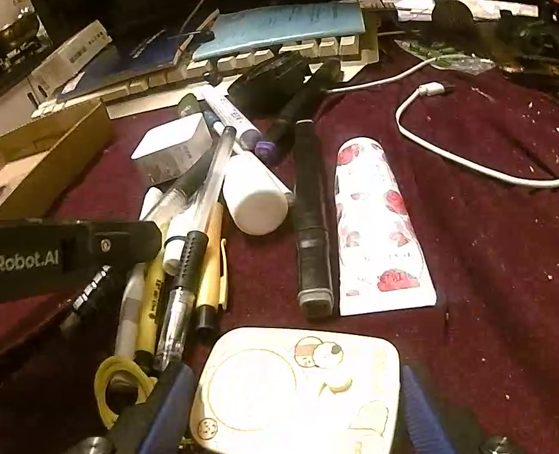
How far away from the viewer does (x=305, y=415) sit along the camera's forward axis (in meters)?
0.098

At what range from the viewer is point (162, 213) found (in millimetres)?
190

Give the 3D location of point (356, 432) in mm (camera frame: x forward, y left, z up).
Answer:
(91, -20, -54)

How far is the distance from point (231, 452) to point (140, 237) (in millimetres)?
98

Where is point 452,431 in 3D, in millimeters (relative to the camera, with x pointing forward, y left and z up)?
(71, -39, -45)

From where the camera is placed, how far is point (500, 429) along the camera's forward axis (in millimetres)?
93

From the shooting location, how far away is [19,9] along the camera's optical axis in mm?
1333

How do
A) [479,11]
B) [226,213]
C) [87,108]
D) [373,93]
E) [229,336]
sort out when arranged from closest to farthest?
[229,336] < [226,213] < [373,93] < [87,108] < [479,11]

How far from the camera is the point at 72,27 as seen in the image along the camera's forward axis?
1.543 ft

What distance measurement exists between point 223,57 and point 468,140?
0.838ft

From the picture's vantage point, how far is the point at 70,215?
0.250 metres

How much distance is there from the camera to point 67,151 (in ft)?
0.920

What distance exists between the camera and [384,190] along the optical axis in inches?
6.70

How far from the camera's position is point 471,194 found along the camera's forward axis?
0.174 m

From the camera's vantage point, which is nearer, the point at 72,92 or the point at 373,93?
the point at 373,93

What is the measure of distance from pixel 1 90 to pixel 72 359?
1.264 metres

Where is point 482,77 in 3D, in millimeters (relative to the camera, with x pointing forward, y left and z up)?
(271, -164, 128)

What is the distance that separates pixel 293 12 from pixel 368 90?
0.535 feet

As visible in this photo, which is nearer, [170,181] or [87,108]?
[170,181]

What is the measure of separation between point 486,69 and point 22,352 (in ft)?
1.268

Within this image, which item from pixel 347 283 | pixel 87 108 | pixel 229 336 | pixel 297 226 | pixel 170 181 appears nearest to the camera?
pixel 229 336

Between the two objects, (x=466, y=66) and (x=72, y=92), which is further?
(x=72, y=92)

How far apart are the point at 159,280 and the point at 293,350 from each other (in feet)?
0.248
